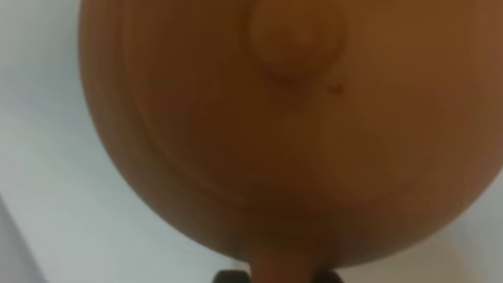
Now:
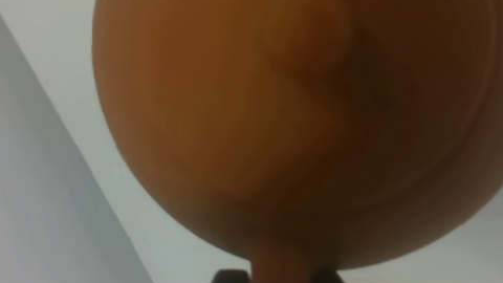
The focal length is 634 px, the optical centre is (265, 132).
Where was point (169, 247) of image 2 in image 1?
[46, 177]
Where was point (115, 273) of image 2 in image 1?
out of view
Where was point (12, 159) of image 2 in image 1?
out of view
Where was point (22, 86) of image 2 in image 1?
out of view
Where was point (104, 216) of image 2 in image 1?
out of view
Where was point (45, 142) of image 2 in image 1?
out of view
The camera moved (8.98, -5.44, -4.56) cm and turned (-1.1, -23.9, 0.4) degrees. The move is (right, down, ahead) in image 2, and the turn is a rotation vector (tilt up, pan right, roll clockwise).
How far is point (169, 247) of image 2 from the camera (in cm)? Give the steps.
Match in image 1: (46, 177)
Lens distortion: small
Corrected for the turn = (46, 177) rotated by (1.1, 23.9, -0.4) degrees = (319, 163)
Disparity in x = 319 - 169 = 150 px
Pixels from centre = 319 - 265 = 54 px
Depth = (focal length * move right - pixels from centre * move ahead) / disparity = (634 * 8.98 - 54 * (-4.56)) / 150 = (5693.32 - (-246.24)) / 150 = 5939.56 / 150 = 39.6 cm
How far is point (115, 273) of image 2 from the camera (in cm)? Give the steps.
Match in image 1: out of view, so can't triangulate
Estimated depth ~ 42.0 cm
